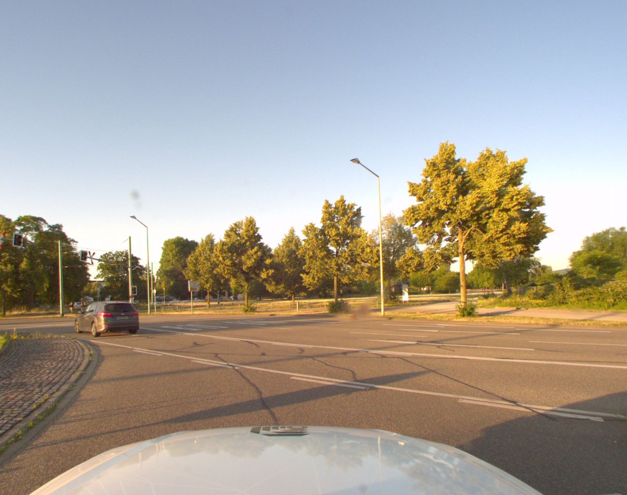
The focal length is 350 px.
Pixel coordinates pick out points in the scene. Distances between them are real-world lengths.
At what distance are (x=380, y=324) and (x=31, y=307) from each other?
52.0 m

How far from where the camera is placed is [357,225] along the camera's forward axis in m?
28.9

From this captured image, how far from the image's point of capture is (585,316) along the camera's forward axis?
65.5 feet

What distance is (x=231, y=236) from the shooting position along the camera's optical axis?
3483 cm

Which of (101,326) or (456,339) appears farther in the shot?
(101,326)

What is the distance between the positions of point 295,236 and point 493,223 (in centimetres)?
2554

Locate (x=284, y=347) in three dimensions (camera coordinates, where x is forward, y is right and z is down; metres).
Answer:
(9.99, -0.87, 2.91)

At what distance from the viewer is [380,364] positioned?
7.50m

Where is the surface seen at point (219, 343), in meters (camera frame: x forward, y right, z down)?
(11.00, -3.13, 3.13)

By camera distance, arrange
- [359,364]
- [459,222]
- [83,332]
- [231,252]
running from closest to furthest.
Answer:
[359,364] < [83,332] < [459,222] < [231,252]

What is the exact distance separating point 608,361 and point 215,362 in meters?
8.55

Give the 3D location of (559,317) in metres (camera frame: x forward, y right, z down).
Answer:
(20.12, 13.11, 3.82)

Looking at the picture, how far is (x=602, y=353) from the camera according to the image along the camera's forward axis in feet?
29.7

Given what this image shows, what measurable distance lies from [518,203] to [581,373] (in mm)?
14190

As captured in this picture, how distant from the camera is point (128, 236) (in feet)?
121

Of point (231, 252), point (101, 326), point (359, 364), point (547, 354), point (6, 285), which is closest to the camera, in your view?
point (359, 364)

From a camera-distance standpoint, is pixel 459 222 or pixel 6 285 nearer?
pixel 459 222

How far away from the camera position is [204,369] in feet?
22.0

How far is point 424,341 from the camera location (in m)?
11.3

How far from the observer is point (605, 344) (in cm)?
1079

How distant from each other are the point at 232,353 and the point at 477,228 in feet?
55.2

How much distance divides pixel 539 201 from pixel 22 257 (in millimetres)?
47691
